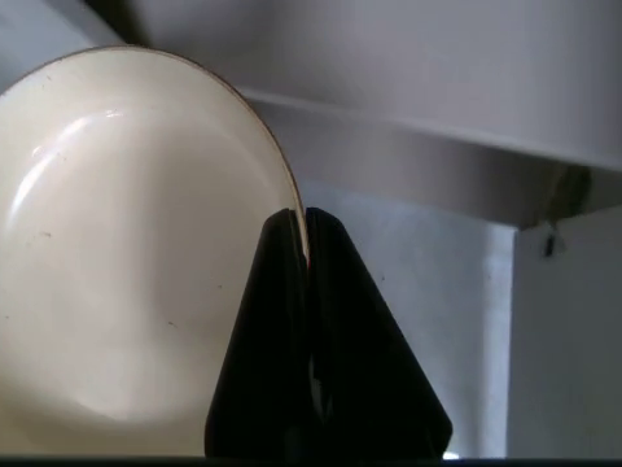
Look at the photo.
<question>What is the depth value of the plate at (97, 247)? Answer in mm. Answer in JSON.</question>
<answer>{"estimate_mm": 156}</answer>
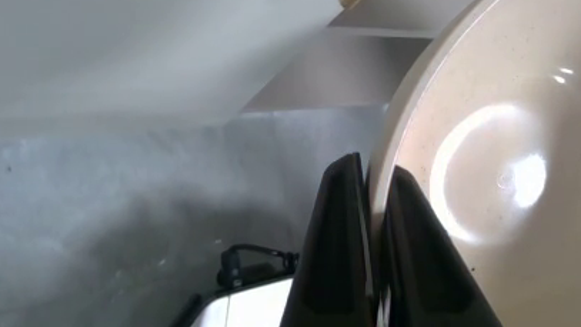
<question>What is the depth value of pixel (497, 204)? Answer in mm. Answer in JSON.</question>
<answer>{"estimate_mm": 152}</answer>
